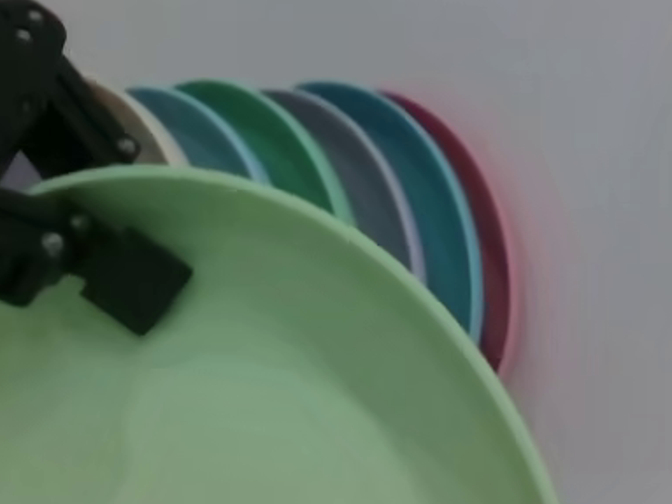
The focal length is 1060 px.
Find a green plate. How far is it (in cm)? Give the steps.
Position in the image: (299, 167)
Edge pixels: (215, 81), (352, 221)
Apparent size = sqrt((352 - 215)^2 + (221 - 81)^2) = 196 px
True size ≈ 8.1 cm
Distance = focal length * true size / apparent size = 1060 * 8.1 / 196 = 43.8 cm
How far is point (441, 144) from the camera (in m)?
0.478
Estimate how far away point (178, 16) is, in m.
0.632
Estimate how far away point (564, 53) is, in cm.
44.5
